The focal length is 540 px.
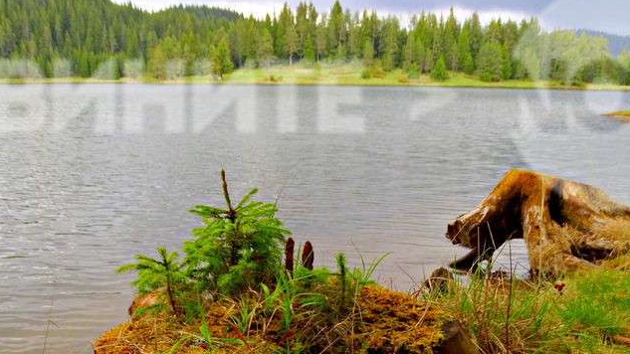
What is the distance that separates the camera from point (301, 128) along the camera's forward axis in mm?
38692

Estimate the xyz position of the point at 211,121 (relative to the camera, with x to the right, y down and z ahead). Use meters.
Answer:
(-8.33, -4.41, 43.17)

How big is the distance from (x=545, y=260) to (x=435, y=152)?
19.3 metres

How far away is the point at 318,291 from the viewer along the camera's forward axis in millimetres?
3213

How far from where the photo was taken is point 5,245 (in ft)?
36.8

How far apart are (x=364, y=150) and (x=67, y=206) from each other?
16.3 meters

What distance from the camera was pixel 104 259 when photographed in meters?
10.4

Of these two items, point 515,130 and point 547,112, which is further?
point 547,112

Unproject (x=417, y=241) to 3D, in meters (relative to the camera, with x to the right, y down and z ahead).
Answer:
(2.23, 1.41, 11.87)

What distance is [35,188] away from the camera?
56.5 ft

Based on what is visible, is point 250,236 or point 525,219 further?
point 525,219

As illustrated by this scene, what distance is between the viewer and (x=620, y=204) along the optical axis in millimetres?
10438

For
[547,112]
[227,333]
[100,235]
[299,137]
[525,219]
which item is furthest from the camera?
[547,112]

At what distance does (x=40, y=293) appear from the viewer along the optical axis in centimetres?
862

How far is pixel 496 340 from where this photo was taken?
11.7 feet

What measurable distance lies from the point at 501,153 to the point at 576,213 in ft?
60.5

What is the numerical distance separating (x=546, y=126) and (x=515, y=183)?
1521 inches

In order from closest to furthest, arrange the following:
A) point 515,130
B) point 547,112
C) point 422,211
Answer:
point 422,211 < point 515,130 < point 547,112

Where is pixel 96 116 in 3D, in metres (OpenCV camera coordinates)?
(-18.91, -5.18, 46.02)

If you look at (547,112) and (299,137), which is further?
(547,112)

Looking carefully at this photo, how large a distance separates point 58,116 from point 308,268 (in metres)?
48.3

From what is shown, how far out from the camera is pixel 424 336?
9.44ft

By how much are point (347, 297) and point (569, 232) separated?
8.14 m
